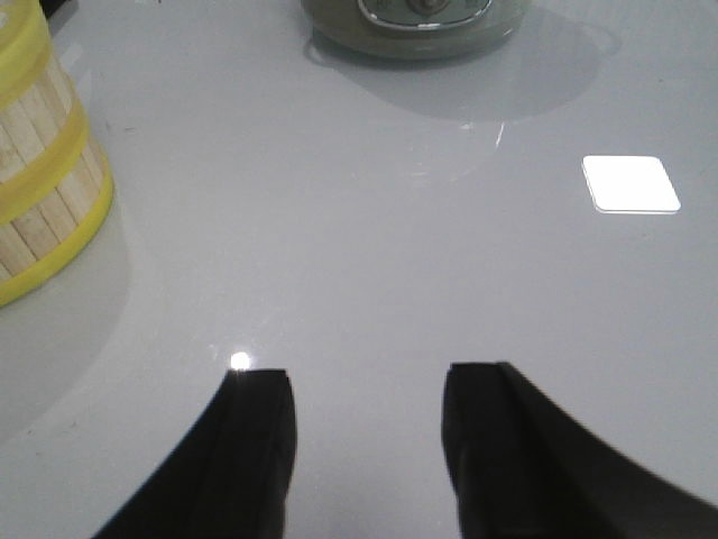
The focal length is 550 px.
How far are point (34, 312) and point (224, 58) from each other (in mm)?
338

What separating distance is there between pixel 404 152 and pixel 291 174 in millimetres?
97

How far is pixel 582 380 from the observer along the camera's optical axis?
0.32 m

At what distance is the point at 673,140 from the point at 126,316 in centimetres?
45.1

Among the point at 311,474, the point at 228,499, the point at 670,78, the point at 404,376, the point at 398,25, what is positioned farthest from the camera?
the point at 670,78

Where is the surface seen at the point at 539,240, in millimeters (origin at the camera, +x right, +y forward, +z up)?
(130, 392, 11)

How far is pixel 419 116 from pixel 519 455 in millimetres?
445

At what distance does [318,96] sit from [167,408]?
32.9cm

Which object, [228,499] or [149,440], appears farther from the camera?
[149,440]

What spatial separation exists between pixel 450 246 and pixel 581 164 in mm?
147

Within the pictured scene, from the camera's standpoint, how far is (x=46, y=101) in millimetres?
350

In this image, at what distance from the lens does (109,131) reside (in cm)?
50.0

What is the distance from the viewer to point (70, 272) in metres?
0.39

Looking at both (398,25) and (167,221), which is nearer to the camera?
(167,221)

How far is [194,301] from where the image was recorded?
36.4 cm

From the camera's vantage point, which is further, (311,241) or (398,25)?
(398,25)

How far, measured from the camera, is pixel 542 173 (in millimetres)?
441

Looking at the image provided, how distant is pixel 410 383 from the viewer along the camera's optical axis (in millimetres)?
319

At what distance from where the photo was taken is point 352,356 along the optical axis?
1.087 feet

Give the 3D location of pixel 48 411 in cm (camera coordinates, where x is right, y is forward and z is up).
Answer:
(-17.3, 31.5, -8.8)

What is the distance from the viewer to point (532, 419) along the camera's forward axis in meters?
0.09

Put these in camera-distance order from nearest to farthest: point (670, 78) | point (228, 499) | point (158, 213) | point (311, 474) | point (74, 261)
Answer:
point (228, 499) < point (311, 474) < point (74, 261) < point (158, 213) < point (670, 78)

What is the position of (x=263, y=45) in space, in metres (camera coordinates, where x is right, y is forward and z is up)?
(-0.100, 0.602, 0.228)
